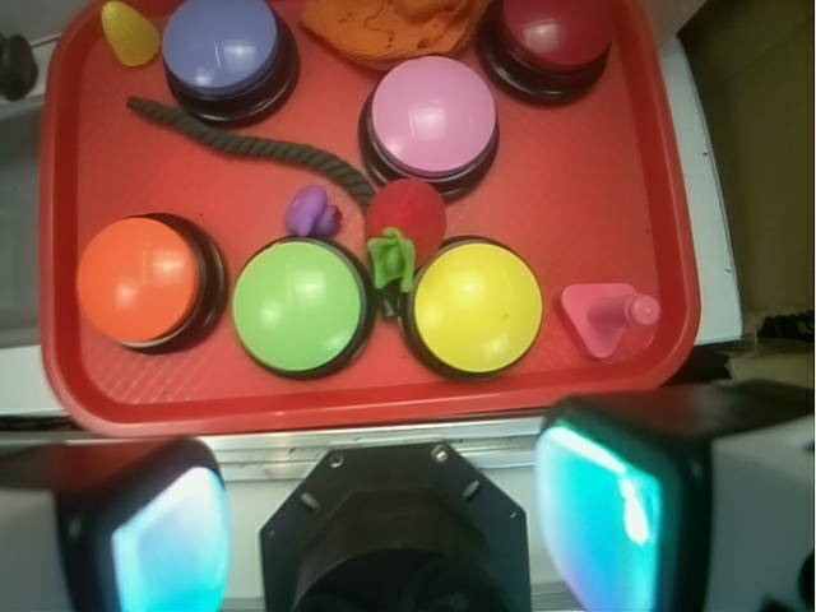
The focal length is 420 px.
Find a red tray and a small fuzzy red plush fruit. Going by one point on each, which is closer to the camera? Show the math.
Red tray: pixel (582, 194), depth ≈ 26.9 cm
Small fuzzy red plush fruit: pixel (406, 204), depth ≈ 21.5 cm
Compare the depths: 21.5 < 26.9
Answer: small fuzzy red plush fruit
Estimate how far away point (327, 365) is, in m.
0.234
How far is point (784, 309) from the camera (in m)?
0.255
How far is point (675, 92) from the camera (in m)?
0.288
